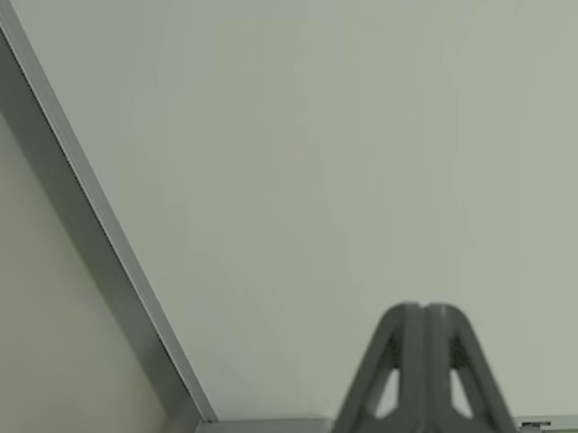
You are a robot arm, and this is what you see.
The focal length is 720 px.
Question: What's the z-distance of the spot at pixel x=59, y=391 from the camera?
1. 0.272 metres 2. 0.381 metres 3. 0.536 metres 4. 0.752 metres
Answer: 4.

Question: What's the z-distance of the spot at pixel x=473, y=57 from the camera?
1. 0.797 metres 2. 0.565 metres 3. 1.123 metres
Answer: 2.

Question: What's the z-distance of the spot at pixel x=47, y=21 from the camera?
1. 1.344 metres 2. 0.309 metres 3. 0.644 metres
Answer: 3.

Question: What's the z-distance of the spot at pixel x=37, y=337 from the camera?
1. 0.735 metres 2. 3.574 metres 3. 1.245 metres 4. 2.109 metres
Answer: 1.

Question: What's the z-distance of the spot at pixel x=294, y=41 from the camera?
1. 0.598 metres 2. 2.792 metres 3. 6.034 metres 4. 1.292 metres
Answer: 1.

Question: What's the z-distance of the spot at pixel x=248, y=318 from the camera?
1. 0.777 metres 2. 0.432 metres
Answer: 1.

